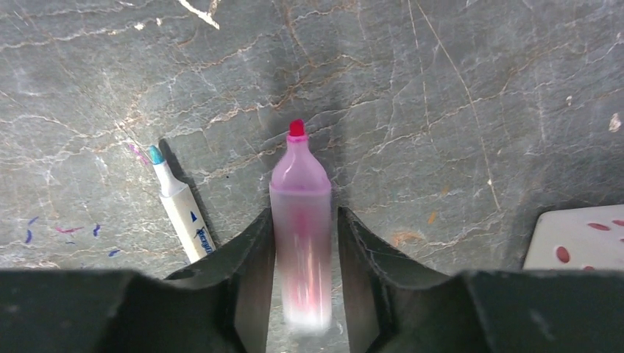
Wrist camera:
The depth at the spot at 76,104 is 0.121 m.
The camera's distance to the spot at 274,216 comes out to 0.134 m.
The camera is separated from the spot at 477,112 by 0.149 m.
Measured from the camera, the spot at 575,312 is 0.032 m away.
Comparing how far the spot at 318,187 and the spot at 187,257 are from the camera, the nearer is the spot at 318,187.
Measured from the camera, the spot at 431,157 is 0.155 m away.
